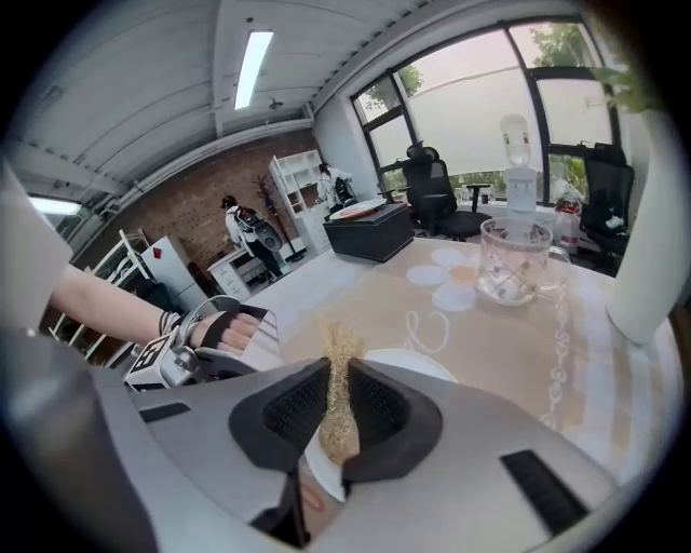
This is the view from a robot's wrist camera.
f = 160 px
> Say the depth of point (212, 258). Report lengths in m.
About 2.427 m
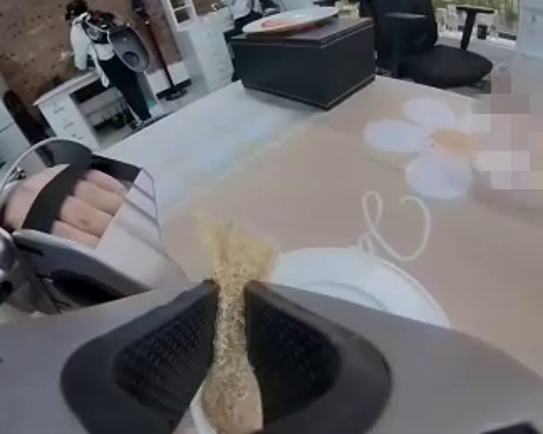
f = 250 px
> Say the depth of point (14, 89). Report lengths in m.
About 1.643 m
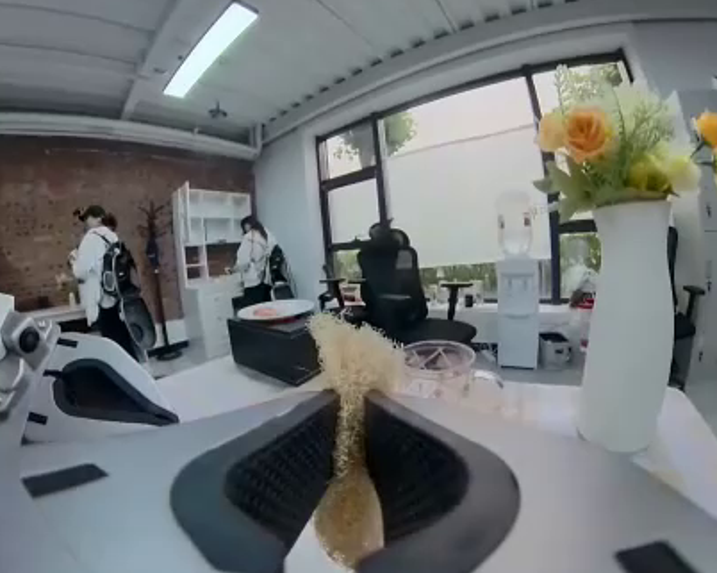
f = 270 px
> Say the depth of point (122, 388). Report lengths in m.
About 0.160 m
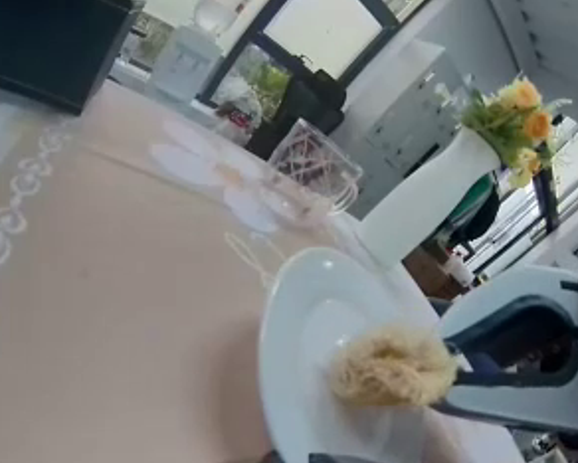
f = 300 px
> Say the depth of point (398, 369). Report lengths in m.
About 0.102 m
